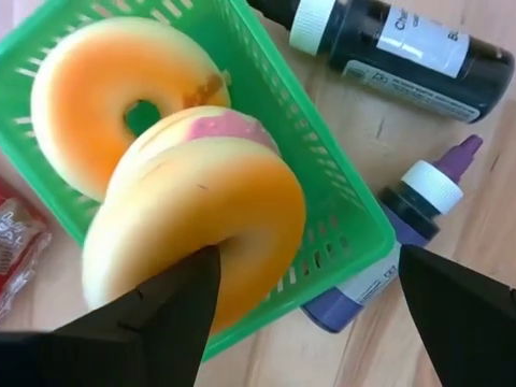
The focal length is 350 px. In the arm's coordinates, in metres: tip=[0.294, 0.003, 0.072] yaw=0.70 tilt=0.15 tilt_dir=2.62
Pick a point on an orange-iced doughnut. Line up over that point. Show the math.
Orange-iced doughnut: at (211, 194)
Going straight down, the gripper lands at: (307, 200)
Offset right in the picture ≈ -0.028 m
Offset up in the picture ≈ 0.022 m
Picture right, in the arm's axes = (cos(yaw), sin(yaw)) = (cos(0.70), sin(0.70)) = (0.765, 0.644)
Picture up, in the arm's axes = (-sin(yaw), cos(yaw)) = (-0.644, 0.765)
Move = offset right × picture right + offset up × picture up = -0.028 × (0.765, 0.644) + 0.022 × (-0.644, 0.765) = (-0.036, -0.001) m
New position = tip + move = (0.294, 0.003) + (-0.036, -0.001) = (0.258, 0.002) m
Distance to move = √((-0.036)² + (-0.001)²) = 0.036 m
Lined up before moving (within 0.02 m)? 0.036 ≥ 0.02, so no
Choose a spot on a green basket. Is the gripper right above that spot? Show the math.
Green basket: at (349, 234)
Going straight down, the gripper lands at: (307, 200)
Offset right in the picture ≈ 0.016 m
Offset up in the picture ≈ -0.004 m
Picture right, in the arm's axes = (cos(yaw), sin(yaw)) = (cos(0.70), sin(0.70)) = (0.765, 0.644)
Picture up, in the arm's axes = (-sin(yaw), cos(yaw)) = (-0.644, 0.765)
Move = offset right × picture right + offset up × picture up = 0.016 × (0.765, 0.644) + (-0.004) × (-0.644, 0.765) = (0.015, 0.007) m
New position = tip + move = (0.294, 0.003) + (0.015, 0.007) = (0.309, 0.010) m
Distance to move = √(0.015² + 0.007²) = 0.017 m
Lined up (within 0.02 m)? 0.017 < 0.02, so yes
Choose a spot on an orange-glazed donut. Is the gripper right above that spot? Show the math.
Orange-glazed donut: at (128, 60)
Going straight down, the gripper lands at: (307, 200)
Offset right in the picture ≈ -0.067 m
Offset up in the picture ≈ 0.064 m
Picture right, in the arm's axes = (cos(yaw), sin(yaw)) = (cos(0.70), sin(0.70)) = (0.765, 0.644)
Picture up, in the arm's axes = (-sin(yaw), cos(yaw)) = (-0.644, 0.765)
Move = offset right × picture right + offset up × picture up = -0.067 × (0.765, 0.644) + 0.064 × (-0.644, 0.765) = (-0.092, 0.006) m
New position = tip + move = (0.294, 0.003) + (-0.092, 0.006) = (0.202, 0.009) m
Distance to move = √((-0.092)² + 0.006²) = 0.092 m
Lined up (within 0.02 m)? 0.092 ≥ 0.02, so no
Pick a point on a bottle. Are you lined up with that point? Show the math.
Bottle: at (429, 65)
Going straight down, the gripper lands at: (307, 200)
Offset right in the picture ≈ 0.049 m
Offset up in the picture ≈ 0.065 m
Picture right, in the arm's axes = (cos(yaw), sin(yaw)) = (cos(0.70), sin(0.70)) = (0.765, 0.644)
Picture up, in the arm's axes = (-sin(yaw), cos(yaw)) = (-0.644, 0.765)
Move = offset right × picture right + offset up × picture up = 0.049 × (0.765, 0.644) + 0.065 × (-0.644, 0.765) = (-0.004, 0.081) m
New position = tip + move = (0.294, 0.003) + (-0.004, 0.081) = (0.290, 0.084) m
Distance to move = √((-0.004)² + 0.081²) = 0.081 m
Lined up (within 0.02 m)? 0.081 ≥ 0.02, so no
